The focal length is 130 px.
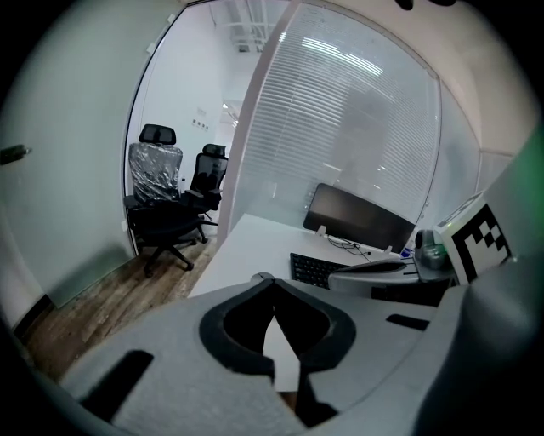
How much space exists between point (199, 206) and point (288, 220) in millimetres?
1026

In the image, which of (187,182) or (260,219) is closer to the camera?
(260,219)

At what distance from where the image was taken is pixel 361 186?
594 mm

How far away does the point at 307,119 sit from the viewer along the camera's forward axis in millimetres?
508

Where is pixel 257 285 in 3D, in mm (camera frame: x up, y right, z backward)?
(-51, -11, -91)

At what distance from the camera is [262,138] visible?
21.46 inches

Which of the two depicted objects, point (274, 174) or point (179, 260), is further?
point (179, 260)

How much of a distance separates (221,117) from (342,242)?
313.8 centimetres

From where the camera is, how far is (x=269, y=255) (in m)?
0.384

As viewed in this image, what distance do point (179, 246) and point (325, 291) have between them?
5.314ft

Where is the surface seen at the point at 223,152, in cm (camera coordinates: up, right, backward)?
(86.5, -65.8, -154.0)

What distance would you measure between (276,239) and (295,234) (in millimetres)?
128

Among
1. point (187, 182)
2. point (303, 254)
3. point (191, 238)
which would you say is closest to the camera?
point (303, 254)

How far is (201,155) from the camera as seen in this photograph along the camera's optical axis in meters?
1.549

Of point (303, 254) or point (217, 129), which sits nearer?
point (303, 254)

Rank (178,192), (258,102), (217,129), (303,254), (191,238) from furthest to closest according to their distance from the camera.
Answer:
1. (217,129)
2. (191,238)
3. (178,192)
4. (258,102)
5. (303,254)

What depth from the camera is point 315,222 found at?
62.1 cm

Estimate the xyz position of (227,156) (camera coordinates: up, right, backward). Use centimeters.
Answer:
(83.7, -61.5, -159.4)

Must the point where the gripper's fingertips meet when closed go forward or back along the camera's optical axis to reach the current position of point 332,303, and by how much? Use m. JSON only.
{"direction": "back", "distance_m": 0.049}

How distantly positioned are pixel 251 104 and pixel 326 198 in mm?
564

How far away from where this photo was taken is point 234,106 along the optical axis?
2116 mm

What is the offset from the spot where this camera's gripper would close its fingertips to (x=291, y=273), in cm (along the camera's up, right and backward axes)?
(-10.0, 4.3, -22.5)

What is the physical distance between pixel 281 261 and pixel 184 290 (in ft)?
3.242

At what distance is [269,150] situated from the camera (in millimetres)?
562

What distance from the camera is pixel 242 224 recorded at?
529 mm

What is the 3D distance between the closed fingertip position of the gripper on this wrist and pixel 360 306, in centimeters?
7.0

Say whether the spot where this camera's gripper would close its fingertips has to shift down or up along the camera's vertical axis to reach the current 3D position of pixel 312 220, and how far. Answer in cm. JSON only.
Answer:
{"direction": "up", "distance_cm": 4.3}
